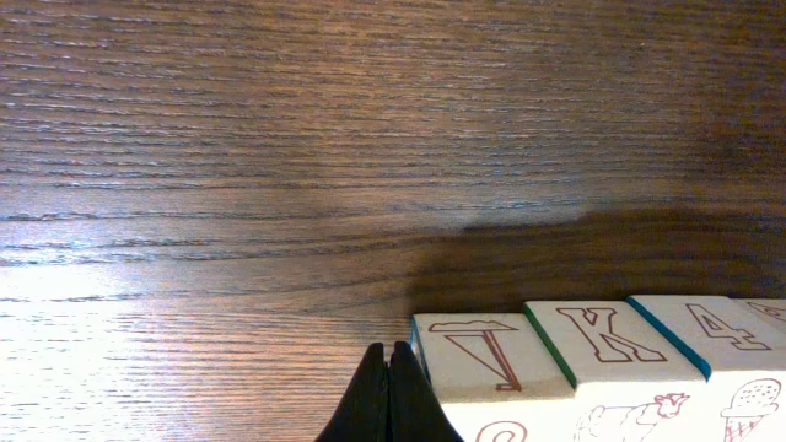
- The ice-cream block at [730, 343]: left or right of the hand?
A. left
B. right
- B.
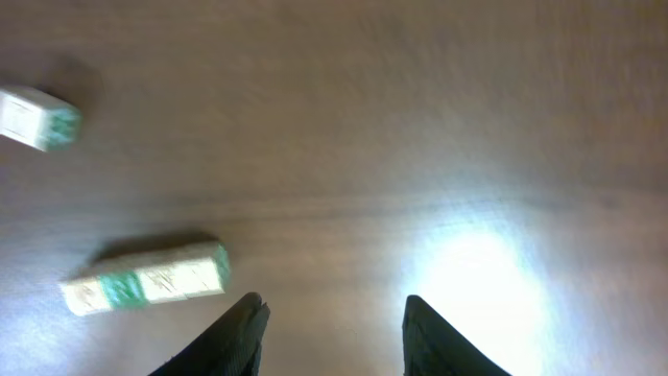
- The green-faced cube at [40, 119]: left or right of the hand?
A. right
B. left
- B.
